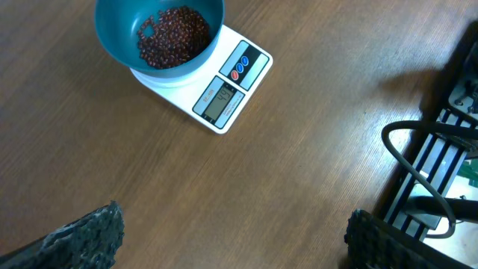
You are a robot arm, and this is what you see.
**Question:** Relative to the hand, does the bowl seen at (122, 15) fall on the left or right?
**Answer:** Left

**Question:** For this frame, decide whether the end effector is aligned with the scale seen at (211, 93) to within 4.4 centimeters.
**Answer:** No

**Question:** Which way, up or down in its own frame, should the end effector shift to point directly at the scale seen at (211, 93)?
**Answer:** Down

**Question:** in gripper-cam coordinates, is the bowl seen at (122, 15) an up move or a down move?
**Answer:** Up

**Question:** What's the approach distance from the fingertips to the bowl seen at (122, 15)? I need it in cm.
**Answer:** Approximately 31.9 centimeters

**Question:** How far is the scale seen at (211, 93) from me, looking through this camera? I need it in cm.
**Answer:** Approximately 37.7 centimeters

